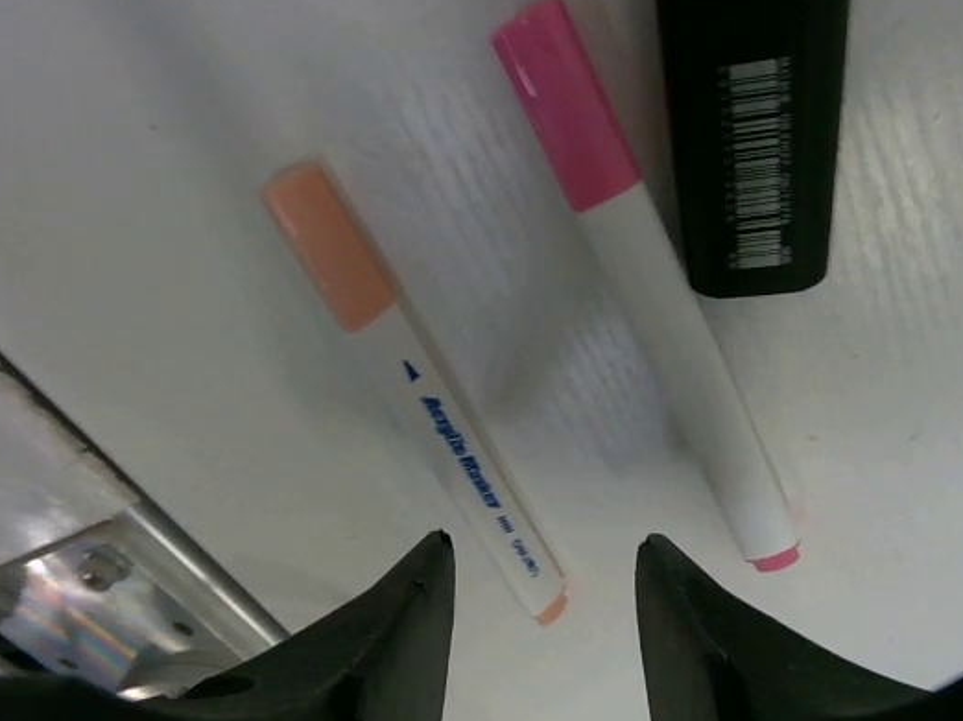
<question>Which side of the peach-capped pen at 423,406, right or left as the camera sees it, would you poke so that it slides farther from the pink-capped pen at 665,342?</question>
<answer>Right.</answer>
<question>Putting the pink-capped pen at 665,342 and the peach-capped pen at 423,406 in a lunchbox without changing their sideways order in the image, on which side does the peach-capped pen at 423,406 end up: right or left?</question>
<answer>Left.</answer>
